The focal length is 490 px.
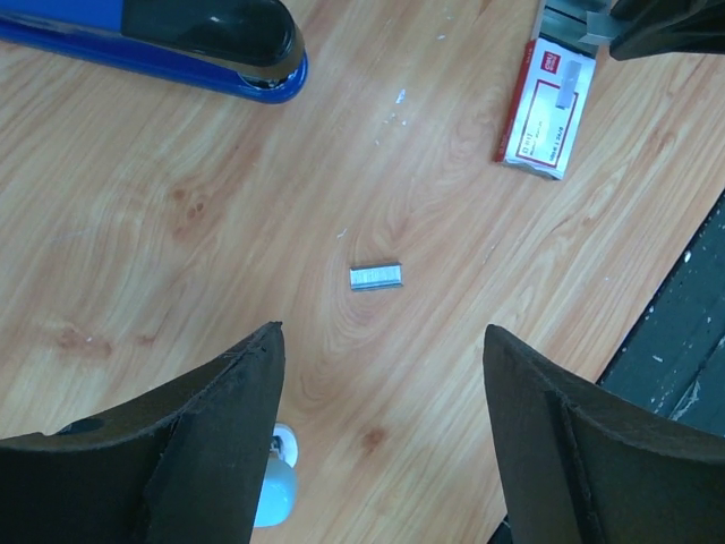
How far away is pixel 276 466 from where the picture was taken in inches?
9.46

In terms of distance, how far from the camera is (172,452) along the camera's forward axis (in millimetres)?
71

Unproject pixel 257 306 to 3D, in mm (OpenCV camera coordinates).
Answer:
(-56, 19, 269)

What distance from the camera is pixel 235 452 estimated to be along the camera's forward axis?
0.100 metres

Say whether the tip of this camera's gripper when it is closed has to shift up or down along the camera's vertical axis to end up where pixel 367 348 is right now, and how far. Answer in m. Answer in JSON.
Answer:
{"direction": "down", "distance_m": 0.025}

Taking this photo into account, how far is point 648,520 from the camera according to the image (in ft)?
0.183

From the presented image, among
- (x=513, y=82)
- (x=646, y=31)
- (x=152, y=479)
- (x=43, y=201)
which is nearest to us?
(x=152, y=479)

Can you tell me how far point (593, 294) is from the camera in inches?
12.01

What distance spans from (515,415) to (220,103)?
20.8 cm

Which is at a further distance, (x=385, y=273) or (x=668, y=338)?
(x=668, y=338)

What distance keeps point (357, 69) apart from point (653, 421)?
225 millimetres

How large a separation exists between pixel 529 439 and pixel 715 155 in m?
0.300

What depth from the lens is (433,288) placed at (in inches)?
11.23

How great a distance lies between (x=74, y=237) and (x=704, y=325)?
388 millimetres

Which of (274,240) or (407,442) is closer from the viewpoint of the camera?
(274,240)

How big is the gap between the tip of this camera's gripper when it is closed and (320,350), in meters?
0.137

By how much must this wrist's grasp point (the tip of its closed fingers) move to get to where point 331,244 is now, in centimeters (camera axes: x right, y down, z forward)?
(-2.3, -3.4, 12.0)

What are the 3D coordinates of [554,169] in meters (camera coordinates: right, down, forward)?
(0.109, -0.058, 0.273)

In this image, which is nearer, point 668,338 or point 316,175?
point 316,175

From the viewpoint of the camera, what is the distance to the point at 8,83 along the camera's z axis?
229 millimetres

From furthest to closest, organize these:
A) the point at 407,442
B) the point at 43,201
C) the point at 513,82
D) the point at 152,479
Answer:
the point at 407,442 > the point at 513,82 > the point at 43,201 > the point at 152,479

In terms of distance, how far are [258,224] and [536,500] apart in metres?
0.200

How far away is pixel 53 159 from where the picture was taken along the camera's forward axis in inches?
9.38

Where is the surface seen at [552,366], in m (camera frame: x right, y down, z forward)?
(0.043, 0.021, 0.108)

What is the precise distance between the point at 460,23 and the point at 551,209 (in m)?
0.117

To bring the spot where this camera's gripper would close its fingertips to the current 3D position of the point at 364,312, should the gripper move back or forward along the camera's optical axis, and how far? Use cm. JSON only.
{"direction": "forward", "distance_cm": 13.2}

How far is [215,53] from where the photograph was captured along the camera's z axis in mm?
191
